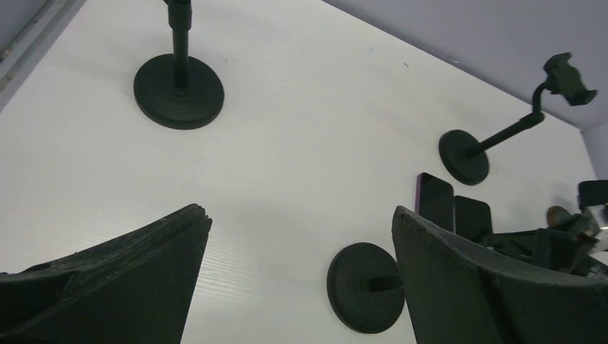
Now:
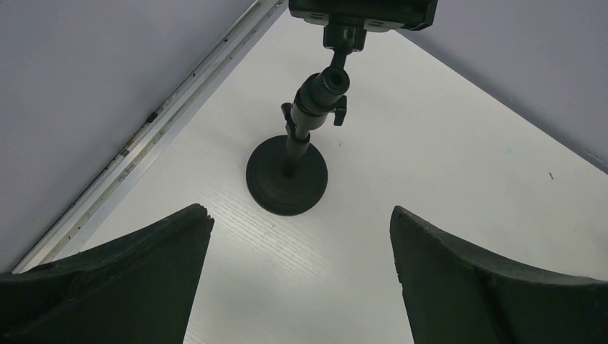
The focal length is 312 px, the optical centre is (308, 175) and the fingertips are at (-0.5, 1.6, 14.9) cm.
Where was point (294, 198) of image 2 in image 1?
[195, 109]
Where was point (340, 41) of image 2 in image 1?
out of view
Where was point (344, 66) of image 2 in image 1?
out of view
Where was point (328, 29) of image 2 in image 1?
out of view
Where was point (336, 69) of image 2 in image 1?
out of view
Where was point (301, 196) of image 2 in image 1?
[202, 106]
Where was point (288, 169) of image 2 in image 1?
[179, 76]
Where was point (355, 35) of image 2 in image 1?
out of view
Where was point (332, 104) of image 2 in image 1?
out of view
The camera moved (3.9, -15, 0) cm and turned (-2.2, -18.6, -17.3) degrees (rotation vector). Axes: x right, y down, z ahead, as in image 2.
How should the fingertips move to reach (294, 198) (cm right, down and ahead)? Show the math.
Match in image 1: (195, 109)
Lens distortion: small
With the camera's turn undone = (195, 109) rotated by (2.2, 18.6, 17.3) degrees = (324, 85)
Parallax in y = 85 − 198 = -113 px
Pixels from centre = 85 − 175 = -90 px
Depth = (focal length × move down − pixels from centre × move ahead) / parallax = (312 × (-15) − (-90) × 0) / (-113) = (-4680 − 0) / (-113) = -4680 / (-113) = 41.4 cm
Right of the camera = (x − centre x) × depth / focal length = (294 − 308) × 41.4 / 312 = -1.9 cm
Down from the camera = (y − centre y) × depth / focal length = (198 − 175) × 41.4 / 312 = 3.1 cm
Offset = (right, down, depth) − fingertips = (-1.9, 3.1, 41.4) − (-0.5, 1.6, 14.9) = (-1.4, 1.5, 26.5) cm
If I closed now, would that point be between the fingertips? no
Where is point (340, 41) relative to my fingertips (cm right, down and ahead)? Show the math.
Match in image 1: out of view, so can't triangulate
Estimated depth ≈ 18.7 cm
Right of the camera = (x − centre x) × depth / focal length = (340 − 308) × 18.7 / 312 = 1.9 cm
Down from the camera = (y − centre y) × depth / focal length = (41 − 175) × 18.7 / 312 = -8.0 cm
Offset = (right, down, depth) − fingertips = (1.9, -8.0, 18.7) − (-0.5, 1.6, 14.9) = (2.4, -9.6, 3.8) cm
If I closed now, would that point be between the fingertips? no
